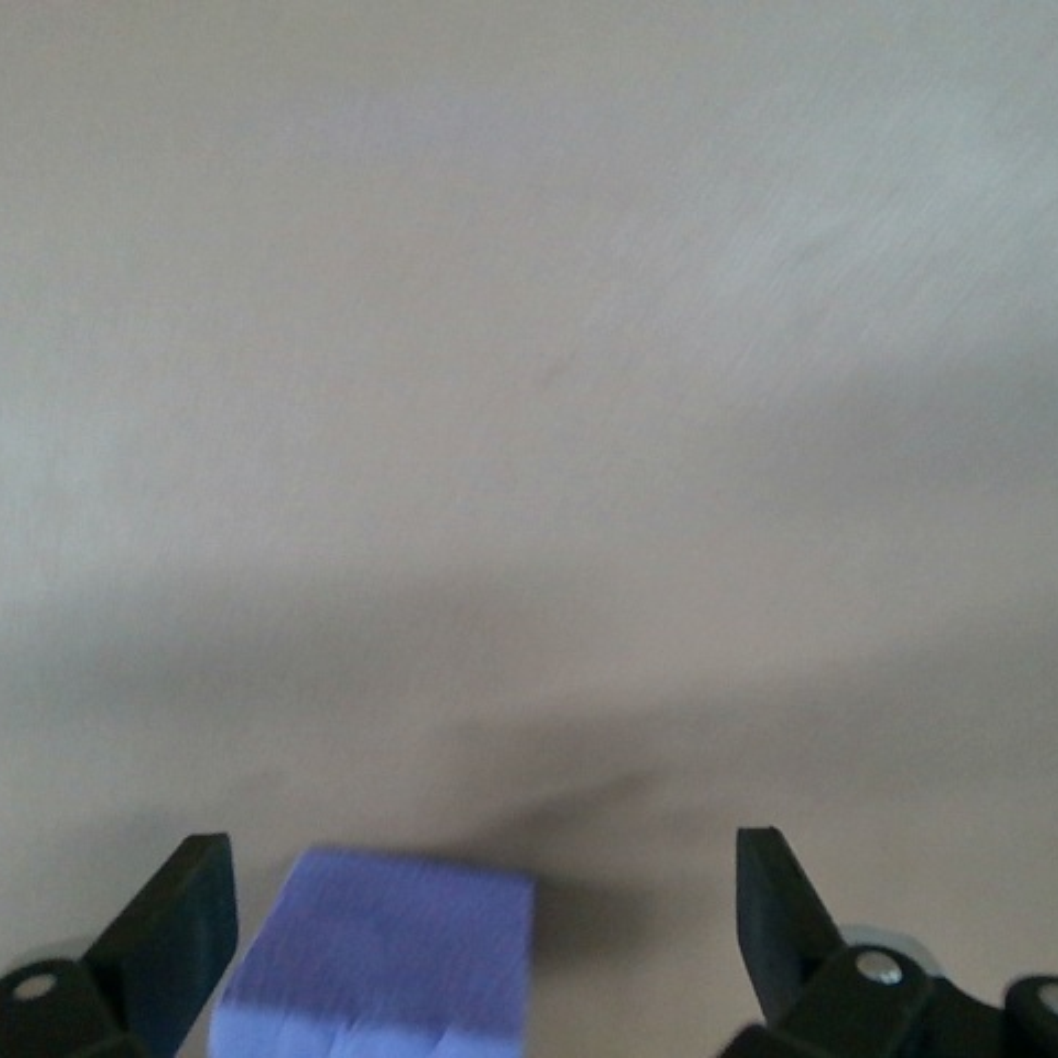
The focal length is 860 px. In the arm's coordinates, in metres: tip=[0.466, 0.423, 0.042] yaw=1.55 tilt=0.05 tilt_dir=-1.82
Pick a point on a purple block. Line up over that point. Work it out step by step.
Purple block: at (391, 957)
Going straight down, the gripper lands at: (509, 755)
Offset right in the picture: about -0.021 m
Offset up in the picture: about -0.028 m
Picture right, in the arm's axes = (cos(yaw), sin(yaw)) = (cos(1.55), sin(1.55)) = (0.021, 1.000)
Picture up, in the arm's axes = (-sin(yaw), cos(yaw)) = (-1.000, 0.021)
Move = offset right * picture right + offset up * picture up = -0.021 * (0.021, 1.000) + (-0.028) * (-1.000, 0.021) = (0.028, -0.022) m
New position = tip + move = (0.466, 0.423) + (0.028, -0.022) = (0.494, 0.401) m
Length of the move = sqrt(0.028^2 + (-0.022)^2) = 0.036 m
Lined up before moving (within 0.02 m)? 0.036 >= 0.02, so no
